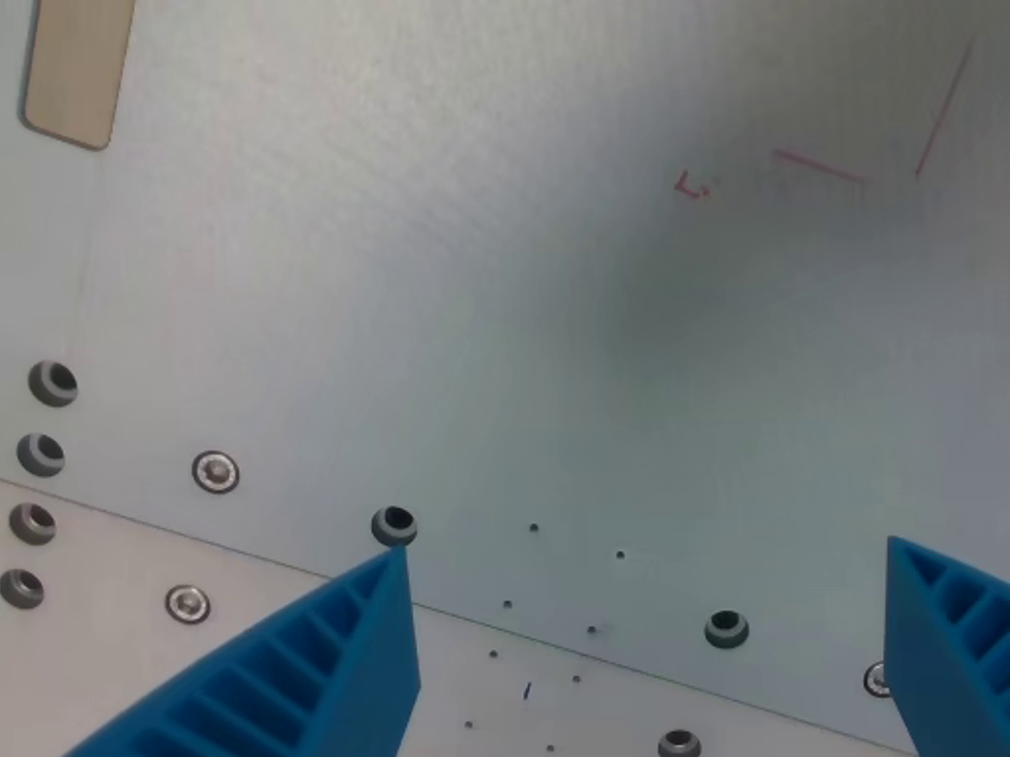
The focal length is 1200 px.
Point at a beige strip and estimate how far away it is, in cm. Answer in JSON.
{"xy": [78, 68], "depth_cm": 40.4}
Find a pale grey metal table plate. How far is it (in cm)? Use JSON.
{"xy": [591, 295], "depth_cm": 43.3}
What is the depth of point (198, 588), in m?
0.479
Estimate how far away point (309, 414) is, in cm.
45.0
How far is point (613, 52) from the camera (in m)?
0.402
